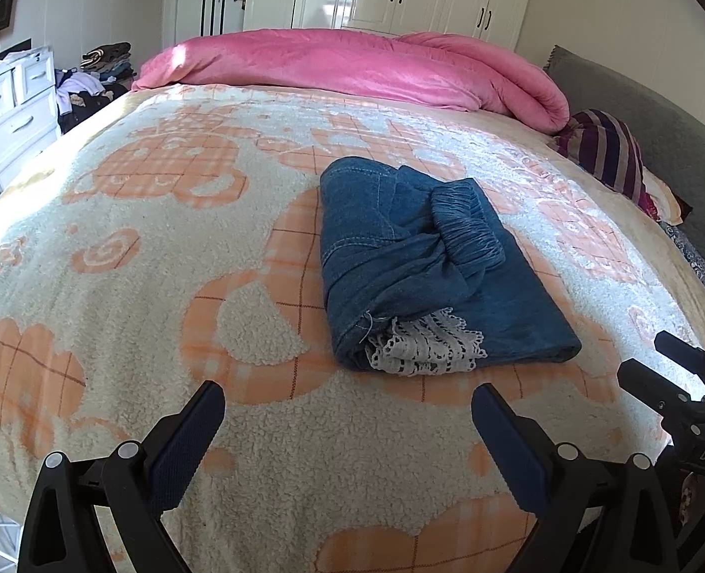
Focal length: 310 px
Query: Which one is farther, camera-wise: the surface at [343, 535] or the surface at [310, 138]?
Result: The surface at [310, 138]
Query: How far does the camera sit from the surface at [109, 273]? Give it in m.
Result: About 0.182 m
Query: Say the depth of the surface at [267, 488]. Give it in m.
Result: About 0.121 m
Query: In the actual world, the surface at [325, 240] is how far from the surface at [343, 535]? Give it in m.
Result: About 0.170 m
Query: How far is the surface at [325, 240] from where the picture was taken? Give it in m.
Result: About 0.192 m
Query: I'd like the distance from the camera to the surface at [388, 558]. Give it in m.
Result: About 0.108 m
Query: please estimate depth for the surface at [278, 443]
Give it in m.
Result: About 0.137 m
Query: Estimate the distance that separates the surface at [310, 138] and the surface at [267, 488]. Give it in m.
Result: About 0.413 m
